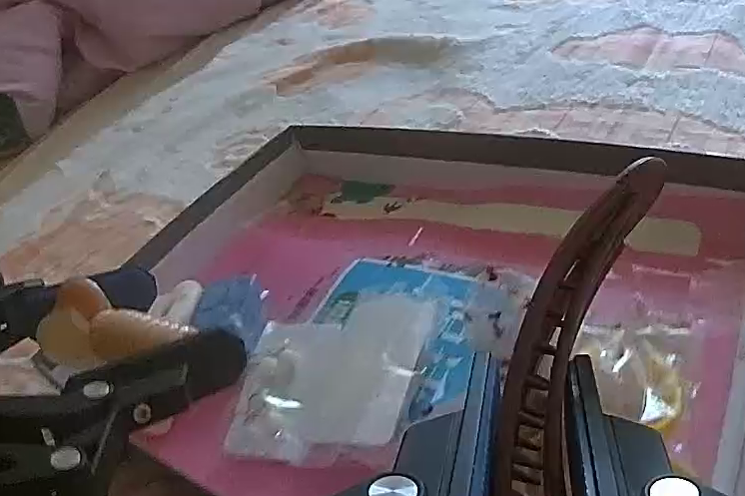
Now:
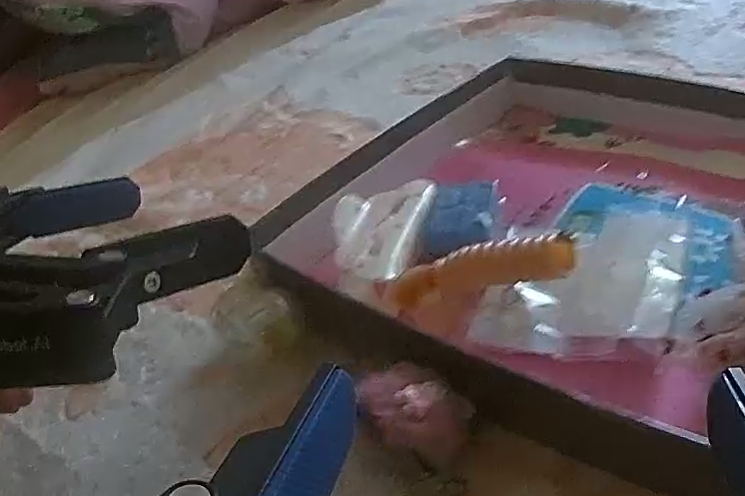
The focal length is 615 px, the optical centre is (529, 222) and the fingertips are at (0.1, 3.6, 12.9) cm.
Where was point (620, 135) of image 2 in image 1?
[401, 196]
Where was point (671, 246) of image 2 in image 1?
[408, 336]
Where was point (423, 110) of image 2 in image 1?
[211, 191]
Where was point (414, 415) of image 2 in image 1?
out of view
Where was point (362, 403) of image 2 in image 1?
out of view
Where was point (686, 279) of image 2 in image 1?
[422, 372]
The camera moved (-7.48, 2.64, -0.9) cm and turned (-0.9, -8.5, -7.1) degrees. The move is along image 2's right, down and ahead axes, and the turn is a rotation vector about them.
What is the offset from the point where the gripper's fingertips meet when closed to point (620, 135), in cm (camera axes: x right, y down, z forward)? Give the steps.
Same point in image 1: (401, 196)
Lens distortion: small
With the camera's turn undone = (401, 196) rotated by (0.9, 8.5, 7.1) degrees = (498, 177)
Disparity in x = 498 - 620 = -122 px
Pixels from centre = 498 - 529 = -31 px
Depth = (focal length · move right - pixels from centre · move ahead) / disparity = (615 · (-7.48) - (-31) · (-0.9)) / (-122) = (-4600.2 - 27.9) / (-122) = -4628.1 / (-122) = 37.9 cm
Right of the camera = (x - centre x) · depth / focal length = (620 - 529) · 37.9 / 615 = 5.6 cm
Down from the camera = (y - centre y) · depth / focal length = (135 - 222) · 37.9 / 615 = -5.4 cm
Offset = (right, down, depth) - fingertips = (5.6, -5.4, 37.9) - (0.1, 3.6, 12.9) = (5.5, -9.0, 25.0) cm
Between the fingers? no
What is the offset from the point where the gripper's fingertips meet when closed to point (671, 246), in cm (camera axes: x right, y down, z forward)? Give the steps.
Same point in image 1: (408, 336)
Lens distortion: small
With the camera's turn undone = (408, 336) rotated by (0.9, 8.5, 7.1) degrees = (489, 314)
Disparity in x = 489 - 671 = -182 px
Pixels from centre = 489 - 529 = -40 px
Depth = (focal length · move right - pixels from centre · move ahead) / disparity = (615 · (-7.48) - (-40) · (-0.9)) / (-182) = (-4600.2 - 36) / (-182) = -4636.2 / (-182) = 25.5 cm
Right of the camera = (x - centre x) · depth / focal length = (671 - 529) · 25.5 / 615 = 5.9 cm
Down from the camera = (y - centre y) · depth / focal length = (246 - 222) · 25.5 / 615 = 1.0 cm
Offset = (right, down, depth) - fingertips = (5.9, 1.0, 25.5) - (0.1, 3.6, 12.9) = (5.8, -2.6, 12.6) cm
Between the fingers? no
